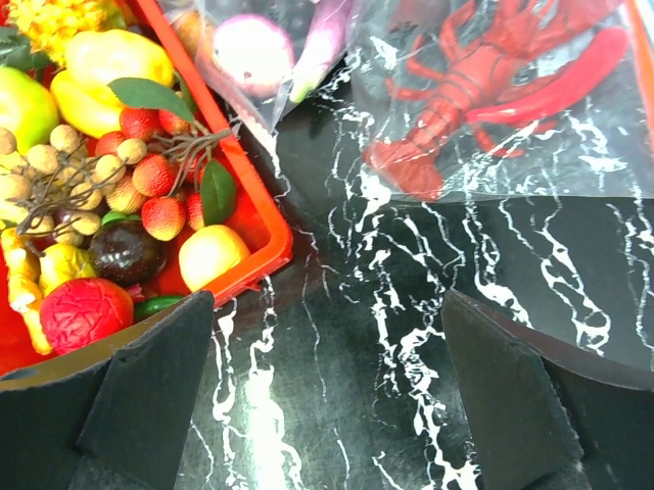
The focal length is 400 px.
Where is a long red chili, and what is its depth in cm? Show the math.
Position in the image: (572, 87)
Edges: (496, 123), (628, 42)
Size in the image = √((628 − 496)² + (123 − 42)²) = 155 px
True size ≈ 13.5 cm
Distance = focal length × true size ÷ size in the image = 400 × 13.5 ÷ 155 = 34.8 cm
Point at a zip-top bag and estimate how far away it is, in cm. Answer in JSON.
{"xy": [531, 133], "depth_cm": 36.0}
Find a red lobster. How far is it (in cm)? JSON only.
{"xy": [460, 87], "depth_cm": 37.4}
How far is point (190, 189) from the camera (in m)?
0.368
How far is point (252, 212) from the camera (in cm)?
38.9
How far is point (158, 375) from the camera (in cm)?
10.3
